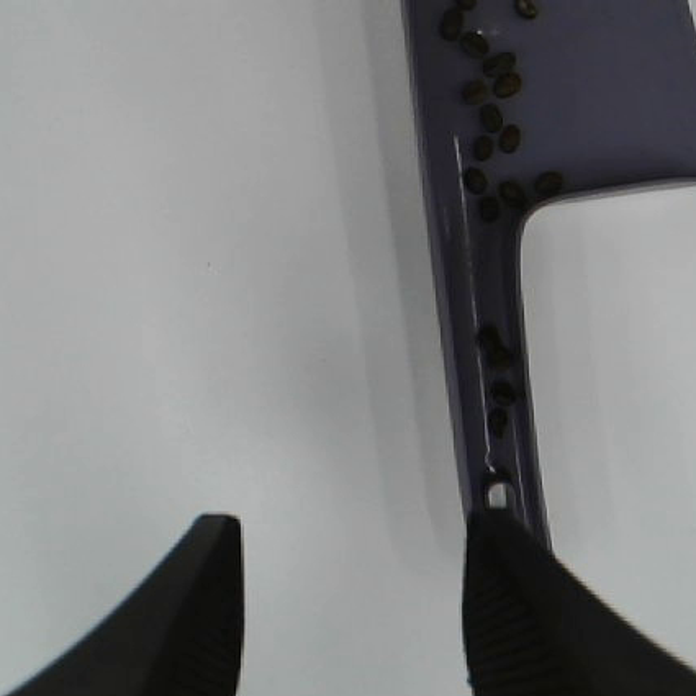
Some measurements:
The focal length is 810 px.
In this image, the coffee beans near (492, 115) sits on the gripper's right.
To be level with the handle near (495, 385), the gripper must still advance 19 cm.
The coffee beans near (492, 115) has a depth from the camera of 31 cm.
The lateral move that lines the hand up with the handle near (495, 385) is 6 cm right.
